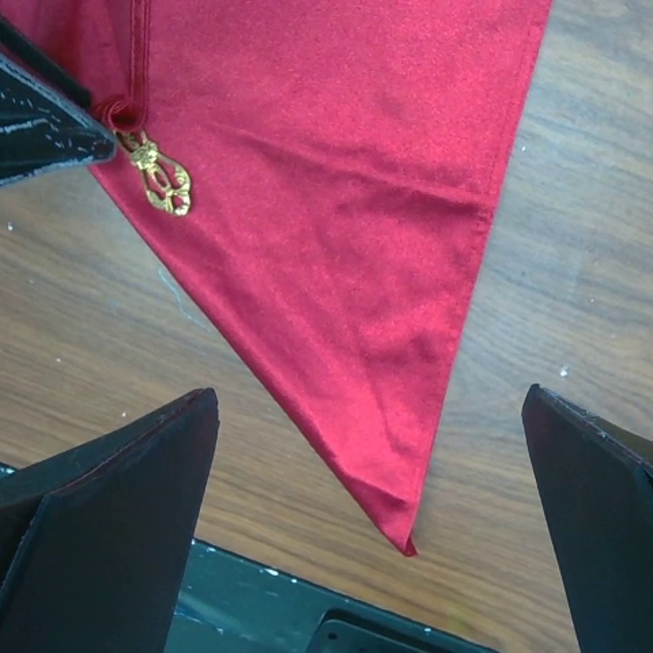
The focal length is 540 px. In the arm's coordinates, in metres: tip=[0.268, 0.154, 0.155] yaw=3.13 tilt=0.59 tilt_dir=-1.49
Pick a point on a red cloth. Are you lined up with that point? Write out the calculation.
Red cloth: at (340, 132)
Going straight down, the gripper lands at: (387, 292)
Gap right in the image ≈ -0.023 m
Gap up in the image ≈ 0.080 m
Image right, in the arm's axes = (cos(yaw), sin(yaw)) = (cos(3.13), sin(3.13)) = (-1.000, 0.012)
Image up, in the arm's axes = (-sin(yaw), cos(yaw)) = (-0.012, -1.000)
Move = gap right × image right + gap up × image up = -0.023 × (-1.000, 0.012) + 0.080 × (-0.012, -1.000) = (0.022, -0.080) m
New position = tip + move = (0.268, 0.154) + (0.022, -0.080) = (0.290, 0.074) m
Length of the move = √(0.022² + (-0.080)²) = 0.083 m
Lined up (within 0.02 m)? 0.083 ≥ 0.02, so no
